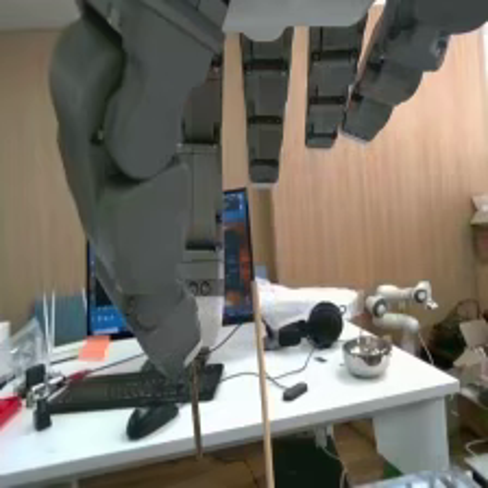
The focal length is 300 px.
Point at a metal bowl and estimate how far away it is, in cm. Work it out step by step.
Pixel: (367, 356)
Edges: (345, 357), (388, 357)
Apparent span = 388 - 345 = 43 px
Real span ~ 9.6 cm
Distance = focal length * real span / apparent span = 300 * 9.6 / 43 = 67.0 cm
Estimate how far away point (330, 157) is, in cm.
257.1
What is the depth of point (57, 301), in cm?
231.1
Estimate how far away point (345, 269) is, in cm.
255.7
